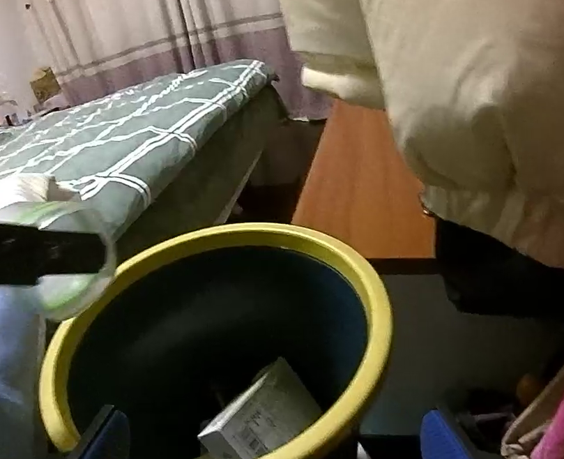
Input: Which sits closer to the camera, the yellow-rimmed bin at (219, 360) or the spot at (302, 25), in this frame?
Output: spot at (302, 25)
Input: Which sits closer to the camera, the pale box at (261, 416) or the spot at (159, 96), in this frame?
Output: pale box at (261, 416)
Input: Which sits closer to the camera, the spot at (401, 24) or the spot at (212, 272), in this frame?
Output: spot at (401, 24)
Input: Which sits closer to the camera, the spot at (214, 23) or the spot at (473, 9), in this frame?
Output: spot at (473, 9)
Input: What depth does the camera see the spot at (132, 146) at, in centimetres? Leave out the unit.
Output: 115.1
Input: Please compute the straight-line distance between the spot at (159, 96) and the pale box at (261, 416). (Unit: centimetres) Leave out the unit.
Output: 165.8
